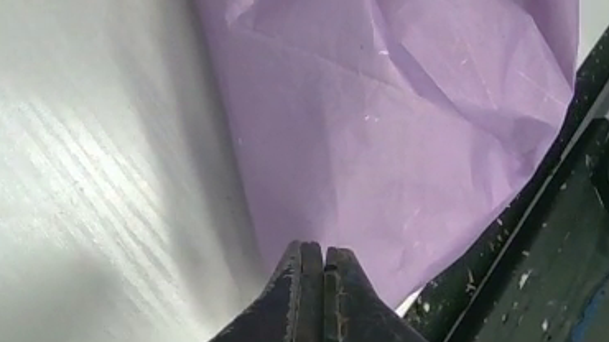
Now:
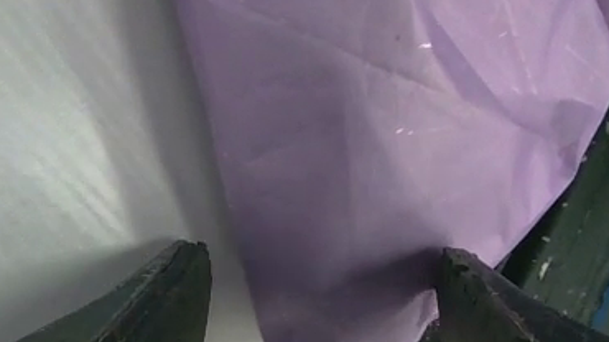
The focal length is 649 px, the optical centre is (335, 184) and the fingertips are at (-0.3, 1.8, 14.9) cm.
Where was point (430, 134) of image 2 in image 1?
[393, 121]
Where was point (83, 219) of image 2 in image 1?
[131, 192]
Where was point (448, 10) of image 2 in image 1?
[418, 40]
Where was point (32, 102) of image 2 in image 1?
[98, 103]
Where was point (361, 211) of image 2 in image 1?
[340, 187]
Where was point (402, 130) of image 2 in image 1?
[369, 117]
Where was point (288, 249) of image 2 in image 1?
[286, 215]
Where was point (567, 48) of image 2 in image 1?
[521, 75]
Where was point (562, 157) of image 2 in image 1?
[520, 160]
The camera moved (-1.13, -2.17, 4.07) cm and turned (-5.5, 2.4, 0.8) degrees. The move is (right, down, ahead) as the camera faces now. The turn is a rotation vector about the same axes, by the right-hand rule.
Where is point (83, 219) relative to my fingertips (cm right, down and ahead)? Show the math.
In image 1: (131, 192)
Lens distortion: small
Corrected for the turn = (131, 192) rotated by (5.5, -2.4, -0.8) degrees = (100, 132)
Disparity in y = 132 - 219 = -87 px
Pixels from centre = 132 - 184 = -52 px
Depth = (focal length · move down - pixels from centre · move ahead) / disparity = (649 · (-2.17) - (-52) · 4.07) / (-87) = (-1408.33 - (-211.64)) / (-87) = -1196.69 / (-87) = 13.8 cm
Right of the camera = (x - centre x) · depth / focal length = (83 - 335) · 13.8 / 649 = -5.4 cm
Down from the camera = (y - centre y) · depth / focal length = (219 - 184) · 13.8 / 649 = 0.7 cm
Offset = (right, down, depth) - fingertips = (-5.4, 0.7, 13.8) - (-0.3, 1.8, 14.9) = (-5.1, -1.1, -1.1) cm
If I closed now, would that point be between the fingertips? no
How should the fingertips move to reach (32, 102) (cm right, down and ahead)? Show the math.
In image 1: (98, 103)
Lens distortion: small
Corrected for the turn = (98, 103) rotated by (5.5, -2.4, -0.8) degrees = (61, 41)
Disparity in y = 41 - 102 = -61 px
Pixels from centre = 41 - 184 = -143 px
Depth = (focal length · move down - pixels from centre · move ahead) / disparity = (649 · (-2.17) - (-143) · 4.07) / (-61) = (-1408.33 - (-582.01)) / (-61) = -826.32 / (-61) = 13.5 cm
Right of the camera = (x - centre x) · depth / focal length = (32 - 335) · 13.5 / 649 = -6.3 cm
Down from the camera = (y - centre y) · depth / focal length = (102 - 184) · 13.5 / 649 = -1.7 cm
Offset = (right, down, depth) - fingertips = (-6.3, -1.7, 13.5) - (-0.3, 1.8, 14.9) = (-6.0, -3.5, -1.4) cm
If I closed now, would that point be between the fingertips? no
